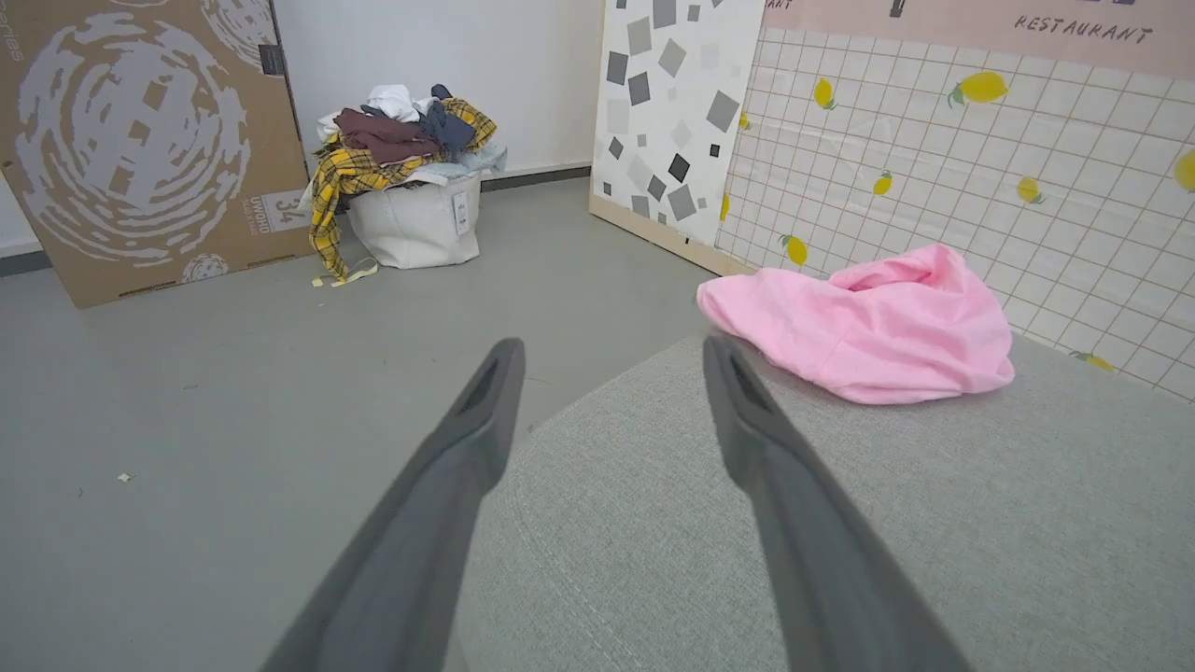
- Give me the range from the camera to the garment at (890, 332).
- Maybe 0.349 m.
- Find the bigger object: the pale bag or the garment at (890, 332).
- In real life, the pale bag.
